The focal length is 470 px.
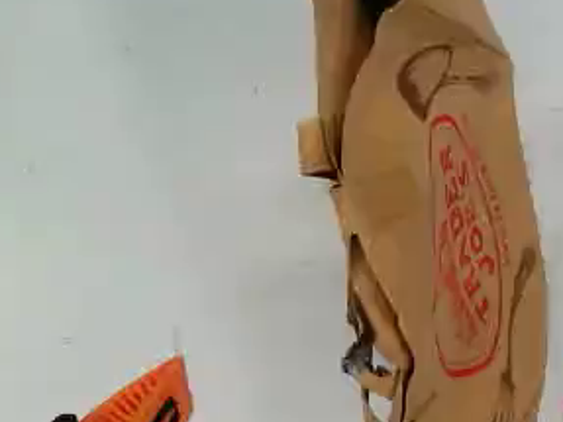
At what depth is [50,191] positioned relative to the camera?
583 millimetres

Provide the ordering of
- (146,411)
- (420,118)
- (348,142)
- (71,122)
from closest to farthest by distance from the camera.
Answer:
(146,411)
(348,142)
(420,118)
(71,122)

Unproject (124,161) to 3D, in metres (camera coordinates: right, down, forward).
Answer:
(-0.162, -0.049, 0.556)

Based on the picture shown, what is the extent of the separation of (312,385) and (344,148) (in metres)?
0.408

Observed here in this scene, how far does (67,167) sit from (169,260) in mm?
146

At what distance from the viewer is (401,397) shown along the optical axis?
189 millimetres

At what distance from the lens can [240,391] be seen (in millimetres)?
549

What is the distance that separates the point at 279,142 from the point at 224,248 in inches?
5.13

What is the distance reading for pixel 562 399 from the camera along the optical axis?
449 mm

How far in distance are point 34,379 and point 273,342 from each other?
0.307 m

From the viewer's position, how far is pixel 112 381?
59.0cm

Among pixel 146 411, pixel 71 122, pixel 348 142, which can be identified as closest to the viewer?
pixel 146 411

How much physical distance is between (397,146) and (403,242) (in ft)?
0.135

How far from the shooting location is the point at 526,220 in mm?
406

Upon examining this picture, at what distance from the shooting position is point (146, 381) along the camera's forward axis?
6.44 inches

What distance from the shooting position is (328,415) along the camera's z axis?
52.3 cm

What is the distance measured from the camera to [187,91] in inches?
20.88

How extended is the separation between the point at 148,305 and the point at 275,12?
34.3 cm

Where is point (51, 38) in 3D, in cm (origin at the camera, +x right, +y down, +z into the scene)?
(-22.8, -17.2, 56.4)

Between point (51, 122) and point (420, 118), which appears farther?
point (51, 122)

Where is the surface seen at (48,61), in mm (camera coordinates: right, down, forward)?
(-234, -150, 568)

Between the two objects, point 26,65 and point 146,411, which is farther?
point 26,65

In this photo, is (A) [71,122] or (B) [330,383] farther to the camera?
(A) [71,122]
